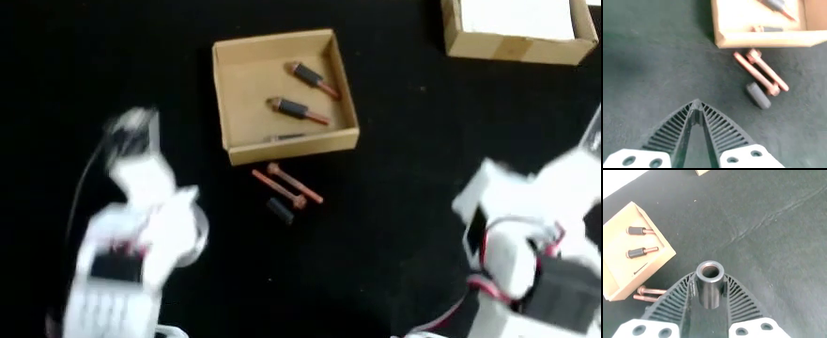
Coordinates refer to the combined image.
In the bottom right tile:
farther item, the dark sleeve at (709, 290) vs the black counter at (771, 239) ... the black counter
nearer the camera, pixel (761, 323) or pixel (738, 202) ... pixel (761, 323)
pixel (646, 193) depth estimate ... 16 inches
